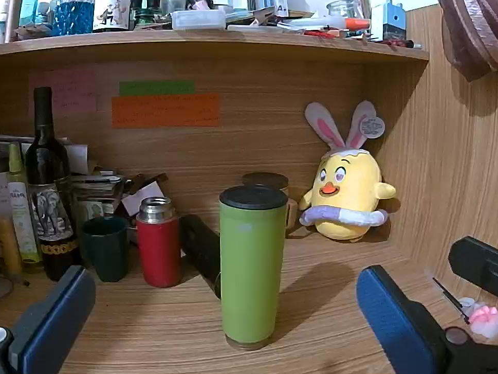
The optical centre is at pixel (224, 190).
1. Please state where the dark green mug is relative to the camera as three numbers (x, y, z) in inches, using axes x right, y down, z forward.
(-6.9, 4.0, 16.8)
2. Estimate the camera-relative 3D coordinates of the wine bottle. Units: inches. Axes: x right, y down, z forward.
(-9.8, 0.4, 15.7)
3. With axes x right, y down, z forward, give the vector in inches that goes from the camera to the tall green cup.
(0.9, 3.3, 11.4)
